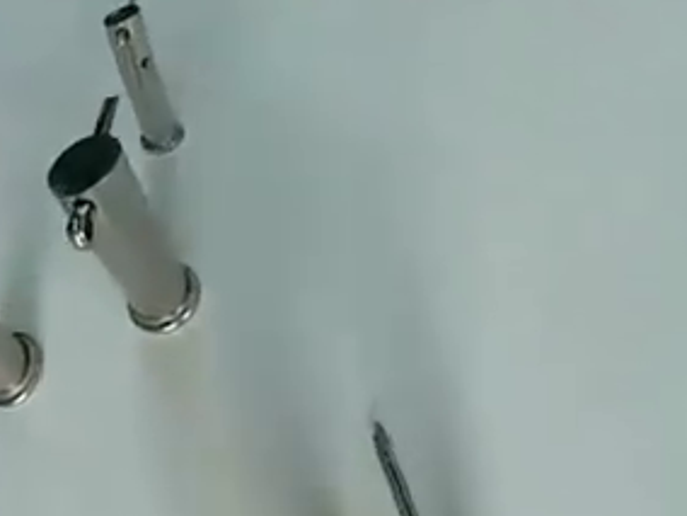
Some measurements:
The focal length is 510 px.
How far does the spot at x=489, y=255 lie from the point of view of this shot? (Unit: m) 0.168 meters.
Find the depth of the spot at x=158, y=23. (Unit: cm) 26.6 centimeters.
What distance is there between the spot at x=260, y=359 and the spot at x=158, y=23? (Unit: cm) 22.3 centimeters.
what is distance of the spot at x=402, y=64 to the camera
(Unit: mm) 228 millimeters.
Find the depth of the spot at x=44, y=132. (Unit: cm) 21.8 centimeters.
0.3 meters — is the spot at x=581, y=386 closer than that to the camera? Yes.
